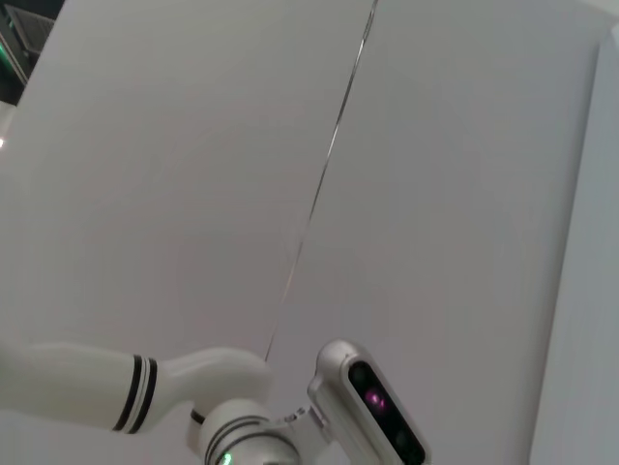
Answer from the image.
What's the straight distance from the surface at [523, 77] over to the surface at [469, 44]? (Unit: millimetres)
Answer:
91
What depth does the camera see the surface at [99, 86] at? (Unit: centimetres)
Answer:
71.4
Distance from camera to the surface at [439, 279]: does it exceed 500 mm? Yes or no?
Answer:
yes
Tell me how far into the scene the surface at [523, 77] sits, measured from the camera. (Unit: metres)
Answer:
0.835
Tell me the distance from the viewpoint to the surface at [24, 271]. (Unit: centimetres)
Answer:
65.6
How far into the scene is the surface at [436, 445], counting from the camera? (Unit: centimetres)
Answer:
71.0
